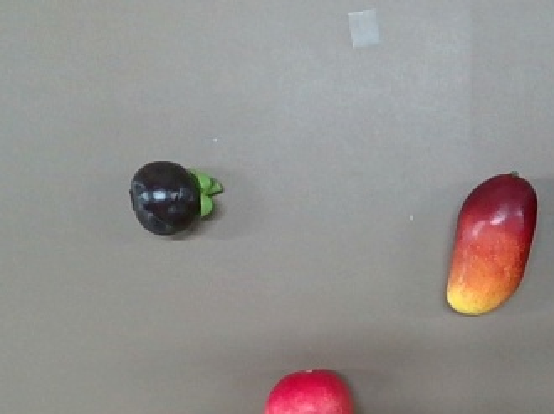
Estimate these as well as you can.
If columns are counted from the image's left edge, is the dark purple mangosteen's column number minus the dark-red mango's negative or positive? Negative.
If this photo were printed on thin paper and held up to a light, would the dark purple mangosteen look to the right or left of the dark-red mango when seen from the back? Right.
